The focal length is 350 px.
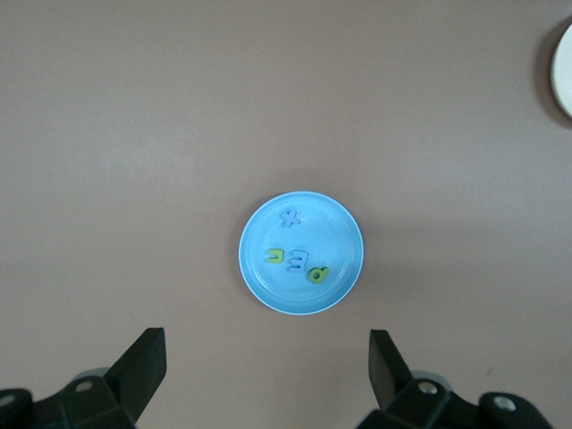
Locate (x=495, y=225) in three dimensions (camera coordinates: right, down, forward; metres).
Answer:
(0.364, 0.013, 0.606)

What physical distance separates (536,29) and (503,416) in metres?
0.714

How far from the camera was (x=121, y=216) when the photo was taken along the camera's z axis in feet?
1.786

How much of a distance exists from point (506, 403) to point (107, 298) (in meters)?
0.584

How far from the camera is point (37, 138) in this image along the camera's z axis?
0.522 metres

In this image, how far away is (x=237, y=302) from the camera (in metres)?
0.575

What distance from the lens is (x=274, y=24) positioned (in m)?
0.541

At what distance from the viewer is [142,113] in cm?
53.3

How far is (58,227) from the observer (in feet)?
1.761

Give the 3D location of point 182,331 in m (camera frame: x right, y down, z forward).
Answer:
(-0.175, 0.186, 0.570)

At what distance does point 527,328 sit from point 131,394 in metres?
0.723

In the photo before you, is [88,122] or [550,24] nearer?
[88,122]

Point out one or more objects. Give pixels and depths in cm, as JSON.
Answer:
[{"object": "blue plate", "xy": [338, 230], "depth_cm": 57.5}]

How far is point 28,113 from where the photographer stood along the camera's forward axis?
0.517 meters

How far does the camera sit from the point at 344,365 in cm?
60.2

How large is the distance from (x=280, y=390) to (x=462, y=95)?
591 mm

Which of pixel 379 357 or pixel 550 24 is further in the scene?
pixel 550 24

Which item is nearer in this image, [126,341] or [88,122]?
[88,122]
